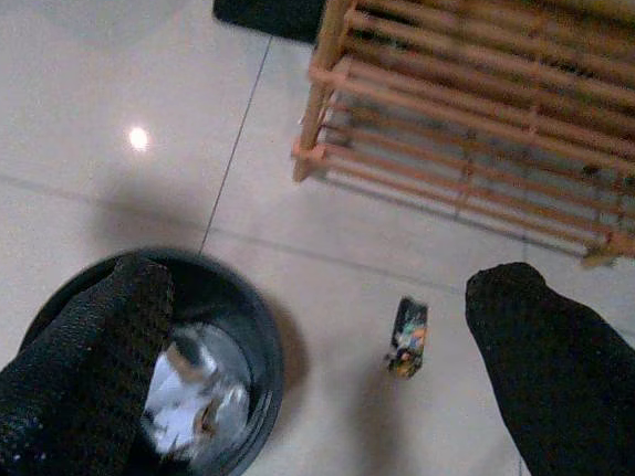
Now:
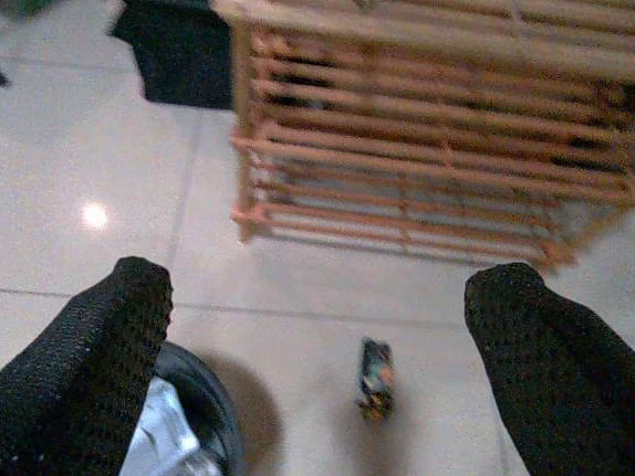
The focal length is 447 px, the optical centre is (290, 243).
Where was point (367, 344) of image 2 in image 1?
[406, 302]
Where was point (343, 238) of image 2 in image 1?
[397, 192]
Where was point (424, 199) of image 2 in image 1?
[488, 165]
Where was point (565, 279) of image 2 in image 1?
[619, 272]
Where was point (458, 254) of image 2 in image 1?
[513, 227]
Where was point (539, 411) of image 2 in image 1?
on the gripper
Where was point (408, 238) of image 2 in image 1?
[465, 202]
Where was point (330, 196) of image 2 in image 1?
[391, 146]
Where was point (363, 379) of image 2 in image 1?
[395, 334]
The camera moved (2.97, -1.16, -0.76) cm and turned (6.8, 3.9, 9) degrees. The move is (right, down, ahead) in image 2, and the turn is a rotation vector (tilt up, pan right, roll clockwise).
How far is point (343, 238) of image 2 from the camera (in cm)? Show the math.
Match in image 1: (397, 192)
Lens distortion: small
With the camera's turn undone = (397, 192) rotated by (-6.8, -3.9, -9) degrees = (360, 232)
Shift in x = 360 - 343 = 17 px
Pixels from centre = 360 - 290 = 70 px
Depth = (focal length * move right - pixels from centre * move ahead) / shift = (447 * 2.97 - 70 * (-0.76)) / 17 = (1327.59 - (-53.2)) / 17 = 1380.79 / 17 = 81.2 cm
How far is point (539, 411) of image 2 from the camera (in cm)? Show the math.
Match in image 1: it moves with the camera, so can't triangulate
Estimated depth ~ 7.6 cm
